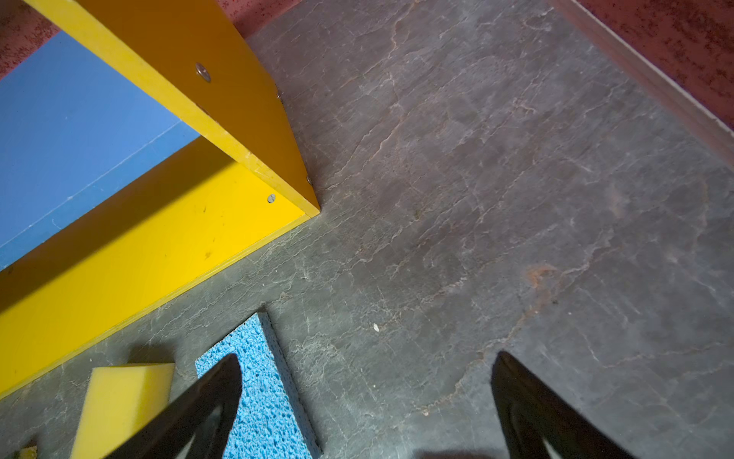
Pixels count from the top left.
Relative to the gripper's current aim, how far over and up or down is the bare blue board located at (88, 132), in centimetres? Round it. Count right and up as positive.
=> -17, 6
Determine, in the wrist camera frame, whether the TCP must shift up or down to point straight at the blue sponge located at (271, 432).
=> down
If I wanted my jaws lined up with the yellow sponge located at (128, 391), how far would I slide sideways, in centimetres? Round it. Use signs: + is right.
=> -21
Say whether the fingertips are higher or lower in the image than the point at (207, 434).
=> higher
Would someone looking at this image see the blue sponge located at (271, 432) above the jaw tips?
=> no
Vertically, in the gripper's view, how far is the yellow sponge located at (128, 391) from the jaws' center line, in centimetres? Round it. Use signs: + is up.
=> -14
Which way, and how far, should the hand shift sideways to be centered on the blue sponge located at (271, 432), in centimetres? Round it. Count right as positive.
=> -7
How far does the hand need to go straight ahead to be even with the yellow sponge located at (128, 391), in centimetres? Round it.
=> 8
